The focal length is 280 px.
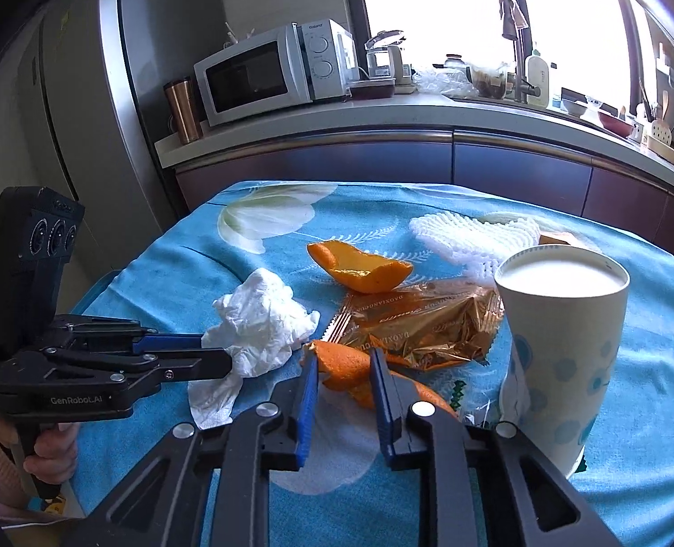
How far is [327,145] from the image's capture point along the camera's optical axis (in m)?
0.523

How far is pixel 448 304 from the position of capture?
0.449 feet

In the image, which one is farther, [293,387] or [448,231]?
[448,231]

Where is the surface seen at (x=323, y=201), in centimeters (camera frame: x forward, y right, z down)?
(30.6, -1.5, -8.2)

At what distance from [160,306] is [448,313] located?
0.237 meters

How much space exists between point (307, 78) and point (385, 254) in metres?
0.633

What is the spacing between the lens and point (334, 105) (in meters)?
0.540

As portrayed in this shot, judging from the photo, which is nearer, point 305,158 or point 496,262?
point 496,262

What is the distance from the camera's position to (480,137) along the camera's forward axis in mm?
428

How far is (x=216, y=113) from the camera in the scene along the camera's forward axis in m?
0.695

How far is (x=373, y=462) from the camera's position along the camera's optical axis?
10.5 centimetres

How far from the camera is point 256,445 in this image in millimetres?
60

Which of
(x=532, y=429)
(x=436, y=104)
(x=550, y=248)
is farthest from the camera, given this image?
(x=436, y=104)

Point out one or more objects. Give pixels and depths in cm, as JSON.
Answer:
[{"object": "tablecloth", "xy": [206, 268], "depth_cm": 25.0}, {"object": "small orange peel", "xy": [345, 371], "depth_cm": 11.4}, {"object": "paper cup", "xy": [560, 353], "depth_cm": 5.6}, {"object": "large orange peel", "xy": [363, 268], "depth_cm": 18.5}, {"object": "tissue", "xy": [260, 322], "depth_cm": 14.8}, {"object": "foam netting", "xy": [466, 241], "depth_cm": 16.0}]

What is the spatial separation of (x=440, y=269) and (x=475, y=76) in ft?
2.954

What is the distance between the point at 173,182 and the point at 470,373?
2.799 feet

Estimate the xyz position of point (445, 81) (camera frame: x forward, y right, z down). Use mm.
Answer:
(684, 344, -631)

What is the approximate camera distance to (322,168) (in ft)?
1.831
